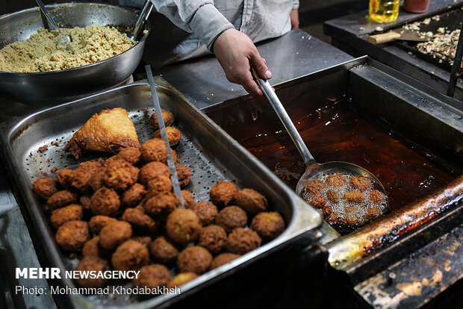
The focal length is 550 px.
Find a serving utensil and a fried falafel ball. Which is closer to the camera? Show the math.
Serving utensil: pixel (164, 134), depth ≈ 87.6 cm
Fried falafel ball: pixel (130, 256), depth ≈ 70.5 cm
Comparison: 70.5 < 87.6
Closer to the camera: fried falafel ball
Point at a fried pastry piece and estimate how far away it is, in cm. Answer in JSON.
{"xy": [104, 133], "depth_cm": 88.9}
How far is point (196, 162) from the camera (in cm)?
89.5
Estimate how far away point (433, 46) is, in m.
1.23
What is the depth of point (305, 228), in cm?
69.8
